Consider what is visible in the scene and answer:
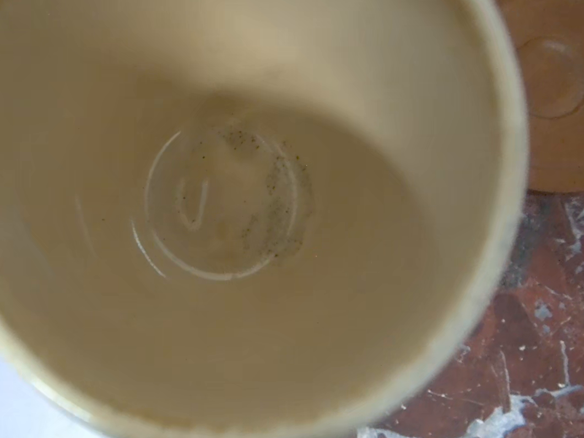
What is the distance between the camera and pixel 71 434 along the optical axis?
0.633 ft

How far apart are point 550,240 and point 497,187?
19.7cm

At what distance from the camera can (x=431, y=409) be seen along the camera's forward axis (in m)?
0.22

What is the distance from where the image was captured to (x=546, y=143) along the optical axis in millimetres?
218

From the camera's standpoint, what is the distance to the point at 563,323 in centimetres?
22.6

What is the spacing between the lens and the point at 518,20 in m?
0.22

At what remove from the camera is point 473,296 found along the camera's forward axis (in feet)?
0.18

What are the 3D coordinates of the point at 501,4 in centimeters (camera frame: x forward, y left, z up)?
(21.9, -10.5, 10.6)

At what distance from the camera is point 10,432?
18.9 centimetres

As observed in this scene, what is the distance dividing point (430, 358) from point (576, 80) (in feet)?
0.73

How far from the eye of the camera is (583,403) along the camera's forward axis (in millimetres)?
226

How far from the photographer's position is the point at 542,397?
0.734 feet

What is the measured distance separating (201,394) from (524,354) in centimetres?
21.3

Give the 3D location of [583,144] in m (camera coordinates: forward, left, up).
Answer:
(0.220, -0.139, 0.035)

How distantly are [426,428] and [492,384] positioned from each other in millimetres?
39

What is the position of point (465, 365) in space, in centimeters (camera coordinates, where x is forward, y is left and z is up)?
(22.0, -8.5, -7.0)
